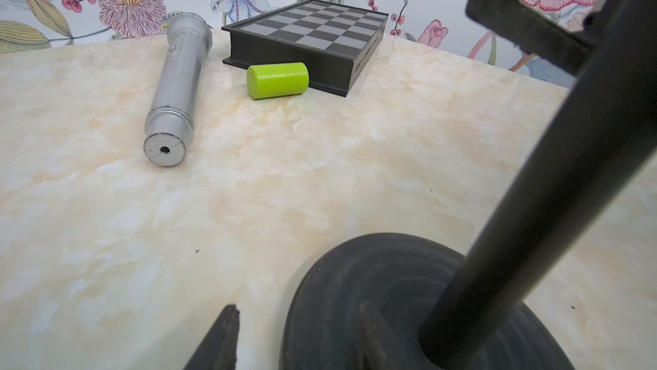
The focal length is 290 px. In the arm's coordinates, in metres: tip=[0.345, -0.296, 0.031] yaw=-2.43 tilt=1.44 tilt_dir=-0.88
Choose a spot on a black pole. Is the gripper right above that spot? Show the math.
Black pole: at (615, 131)
Going straight down, the gripper lands at: (296, 336)
Gap right in the picture ≈ 0.048 m
Gap up in the picture ≈ -0.006 m (measured in the arm's xy plane; from this camera angle, the point appears above the landing spot)
Picture right, in the arm's axes = (cos(yaw), sin(yaw)) = (cos(-2.43), sin(-2.43)) = (-0.757, -0.653)
Picture up, in the arm's axes = (-sin(yaw), cos(yaw)) = (0.653, -0.757)
Move = gap right × picture right + gap up × picture up = 0.048 × (-0.757, -0.653) + (-0.006) × (0.653, -0.757) = (-0.040, -0.027) m
Target = tip + move = (0.345, -0.296) + (-0.040, -0.027) = (0.305, -0.323) m
Length of the move = √((-0.040)² + (-0.027)²) = 0.048 m
Lined up (within 0.02 m)? 0.048 ≥ 0.02, so no
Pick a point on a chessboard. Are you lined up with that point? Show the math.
Chessboard: at (324, 34)
Going straight down, the gripper lands at: (296, 336)
Gap right in the picture ≈ 0.032 m
Gap up in the picture ≈ 0.333 m
Picture right, in the arm's axes = (cos(yaw), sin(yaw)) = (cos(-2.43), sin(-2.43)) = (-0.757, -0.653)
Picture up, in the arm's axes = (-sin(yaw), cos(yaw)) = (0.653, -0.757)
Move = gap right × picture right + gap up × picture up = 0.032 × (-0.757, -0.653) + 0.333 × (0.653, -0.757) = (0.193, -0.273) m
Target = tip + move = (0.345, -0.296) + (0.193, -0.273) = (0.538, -0.569) m
Length of the move = √(0.193² + (-0.273)²) = 0.334 m
Lined up (within 0.02 m)? 0.334 ≥ 0.02, so no
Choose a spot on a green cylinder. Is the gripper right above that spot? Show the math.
Green cylinder: at (282, 79)
Going straight down, the gripper lands at: (296, 336)
Gap right in the picture ≈ -0.015 m
Gap up in the picture ≈ 0.220 m
Picture right, in the arm's axes = (cos(yaw), sin(yaw)) = (cos(-2.43), sin(-2.43)) = (-0.757, -0.653)
Picture up, in the arm's axes = (-sin(yaw), cos(yaw)) = (0.653, -0.757)
Move = gap right × picture right + gap up × picture up = -0.015 × (-0.757, -0.653) + 0.220 × (0.653, -0.757) = (0.155, -0.157) m
Target = tip + move = (0.345, -0.296) + (0.155, -0.157) = (0.500, -0.453) m
Length of the move = √(0.155² + (-0.157)²) = 0.221 m
Lined up (within 0.02 m)? 0.221 ≥ 0.02, so no
